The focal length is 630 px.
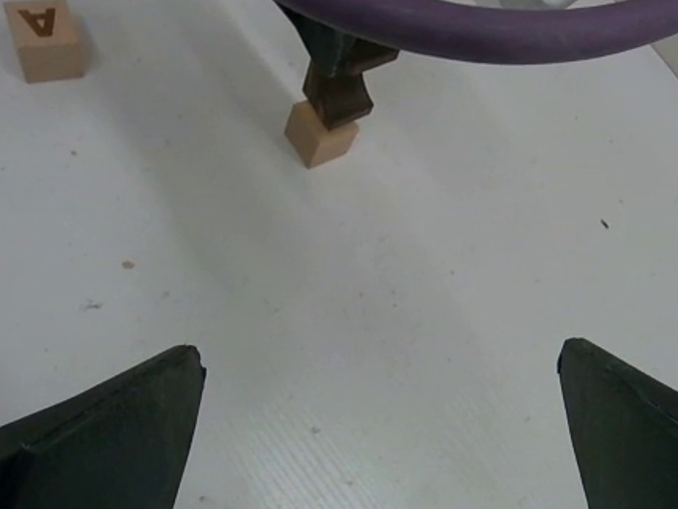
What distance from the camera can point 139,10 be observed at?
1.315 feet

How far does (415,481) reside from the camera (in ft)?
1.07

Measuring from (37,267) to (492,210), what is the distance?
10.68 inches

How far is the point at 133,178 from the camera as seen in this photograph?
35.4 cm

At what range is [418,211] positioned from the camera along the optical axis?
397 millimetres

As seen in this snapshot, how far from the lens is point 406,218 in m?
0.39

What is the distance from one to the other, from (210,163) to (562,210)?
24.2cm

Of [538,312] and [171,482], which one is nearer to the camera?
[171,482]

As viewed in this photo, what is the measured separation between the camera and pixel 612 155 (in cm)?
47.0

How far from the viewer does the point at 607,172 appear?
461 mm

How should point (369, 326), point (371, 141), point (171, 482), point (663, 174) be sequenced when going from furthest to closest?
point (663, 174) → point (371, 141) → point (369, 326) → point (171, 482)

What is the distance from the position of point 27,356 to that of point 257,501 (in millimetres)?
127

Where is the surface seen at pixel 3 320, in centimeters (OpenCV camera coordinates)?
(-15.6, 3.1, 30.7)

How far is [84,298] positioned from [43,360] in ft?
0.11

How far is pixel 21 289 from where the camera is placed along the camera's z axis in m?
0.32

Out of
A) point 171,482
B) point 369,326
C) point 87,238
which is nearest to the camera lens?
point 171,482

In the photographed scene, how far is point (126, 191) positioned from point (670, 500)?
1.046 feet

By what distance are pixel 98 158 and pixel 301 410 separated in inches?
6.90

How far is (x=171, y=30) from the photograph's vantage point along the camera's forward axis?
401 mm

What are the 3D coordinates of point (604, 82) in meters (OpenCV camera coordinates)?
(0.221, -0.143, 0.501)

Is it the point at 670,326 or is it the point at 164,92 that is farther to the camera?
the point at 670,326

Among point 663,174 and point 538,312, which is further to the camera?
point 663,174

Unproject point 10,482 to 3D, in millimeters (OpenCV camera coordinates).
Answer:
(-41, 29, 80)
